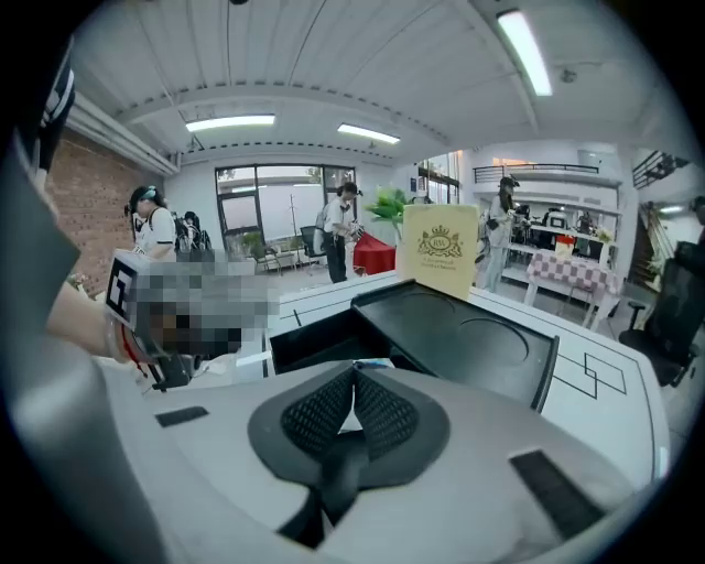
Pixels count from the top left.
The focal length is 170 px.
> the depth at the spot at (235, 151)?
Approximately 9 feet.
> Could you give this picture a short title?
Gripper's view of a busy workshop
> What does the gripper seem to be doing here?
It seems to be working at a white table with a black tray-like container, though the exact task isn't clear.
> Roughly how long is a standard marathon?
About 42.2 kilometres
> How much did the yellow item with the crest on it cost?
The photo can't tell us that.
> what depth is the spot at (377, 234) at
The camera is 15 feet from the spot at (377, 234).
